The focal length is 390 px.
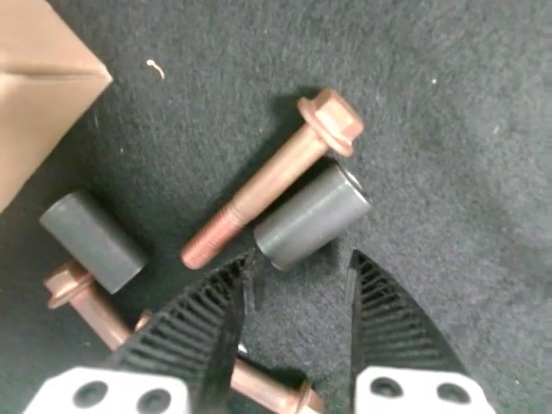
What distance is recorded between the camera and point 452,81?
0.11 m

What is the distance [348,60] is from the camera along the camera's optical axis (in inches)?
4.63

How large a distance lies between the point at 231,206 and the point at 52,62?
0.07 metres

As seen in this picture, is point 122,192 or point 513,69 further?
point 122,192

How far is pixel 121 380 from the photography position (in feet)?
0.25

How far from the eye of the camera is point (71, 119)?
0.455 feet

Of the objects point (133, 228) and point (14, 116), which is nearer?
point (14, 116)

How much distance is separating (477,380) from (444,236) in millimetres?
54

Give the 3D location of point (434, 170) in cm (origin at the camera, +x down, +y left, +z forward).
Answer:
(-1.0, -5.0, 12.2)

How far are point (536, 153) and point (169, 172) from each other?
0.12m

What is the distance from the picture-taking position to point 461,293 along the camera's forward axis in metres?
0.13

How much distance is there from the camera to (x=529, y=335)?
0.423 feet

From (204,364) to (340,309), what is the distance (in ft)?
0.23

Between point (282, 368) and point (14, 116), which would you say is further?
point (282, 368)

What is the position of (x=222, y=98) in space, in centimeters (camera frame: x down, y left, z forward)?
(-3.4, 1.6, 13.0)

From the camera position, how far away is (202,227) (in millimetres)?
144

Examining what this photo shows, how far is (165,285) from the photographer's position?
0.528 feet
